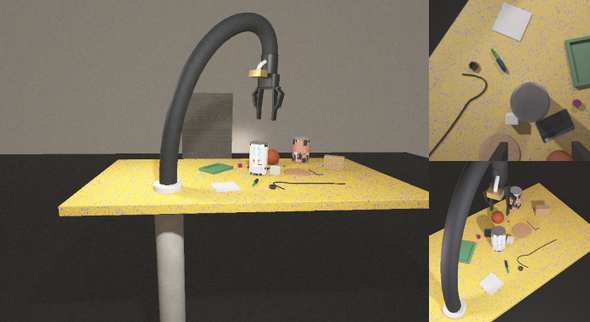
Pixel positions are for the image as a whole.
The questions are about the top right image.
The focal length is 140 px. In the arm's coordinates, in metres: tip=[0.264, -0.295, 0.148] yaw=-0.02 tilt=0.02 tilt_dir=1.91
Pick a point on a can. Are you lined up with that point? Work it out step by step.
Can: at (530, 102)
Going straight down, the gripper lands at: (534, 113)
Error right in the picture ~ -0.010 m
Error up in the picture ~ 0.041 m
Picture right, in the arm's axes = (cos(yaw), sin(yaw)) = (cos(-0.02), sin(-0.02)) = (1.000, -0.020)
Picture up, in the arm's axes = (-sin(yaw), cos(yaw)) = (0.020, 1.000)
Move = error right * picture right + error up * picture up = -0.010 * (1.000, -0.020) + 0.041 * (0.020, 1.000) = (-0.009, 0.041) m
Goal = tip + move = (0.264, -0.295) + (-0.009, 0.041) = (0.255, -0.254) m
Distance to move = sqrt((-0.009)**2 + 0.041**2) = 0.042 m
Lined up (within 0.02 m)? 0.042 >= 0.02, so no
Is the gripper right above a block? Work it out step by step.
Block: at (511, 119)
Going straight down, the gripper lands at: (534, 113)
Error right in the picture ~ -0.052 m
Error up in the picture ~ -0.006 m
Picture right, in the arm's axes = (cos(yaw), sin(yaw)) = (cos(-0.02), sin(-0.02)) = (1.000, -0.020)
Picture up, in the arm's axes = (-sin(yaw), cos(yaw)) = (0.020, 1.000)
Move = error right * picture right + error up * picture up = -0.052 * (1.000, -0.020) + (-0.006) * (0.020, 1.000) = (-0.052, -0.005) m
Goal = tip + move = (0.264, -0.295) + (-0.052, -0.005) = (0.212, -0.300) m
Distance to move = sqrt((-0.052)**2 + (-0.005)**2) = 0.052 m
Lined up (within 0.02 m)? 0.052 >= 0.02, so no
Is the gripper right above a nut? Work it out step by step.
Nut: at (471, 64)
Going straight down, the gripper lands at: (534, 113)
Error right in the picture ~ -0.156 m
Error up in the picture ~ 0.123 m
Picture right, in the arm's axes = (cos(yaw), sin(yaw)) = (cos(-0.02), sin(-0.02)) = (1.000, -0.020)
Picture up, in the arm's axes = (-sin(yaw), cos(yaw)) = (0.020, 1.000)
Move = error right * picture right + error up * picture up = -0.156 * (1.000, -0.020) + 0.123 * (0.020, 1.000) = (-0.154, 0.126) m
Goal = tip + move = (0.264, -0.295) + (-0.154, 0.126) = (0.110, -0.169) m
Distance to move = sqrt((-0.154)**2 + 0.126**2) = 0.199 m
Lined up (within 0.02 m)? 0.199 >= 0.02, so no
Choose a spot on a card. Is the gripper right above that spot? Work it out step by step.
Card: at (555, 125)
Going straight down, the gripper lands at: (534, 113)
Error right in the picture ~ 0.051 m
Error up in the picture ~ -0.029 m
Picture right, in the arm's axes = (cos(yaw), sin(yaw)) = (cos(-0.02), sin(-0.02)) = (1.000, -0.020)
Picture up, in the arm's axes = (-sin(yaw), cos(yaw)) = (0.020, 1.000)
Move = error right * picture right + error up * picture up = 0.051 * (1.000, -0.020) + (-0.029) * (0.020, 1.000) = (0.050, -0.030) m
Goal = tip + move = (0.264, -0.295) + (0.050, -0.030) = (0.314, -0.325) m
Distance to move = sqrt(0.050**2 + (-0.030)**2) = 0.058 m
Lined up (within 0.02 m)? 0.058 >= 0.02, so no
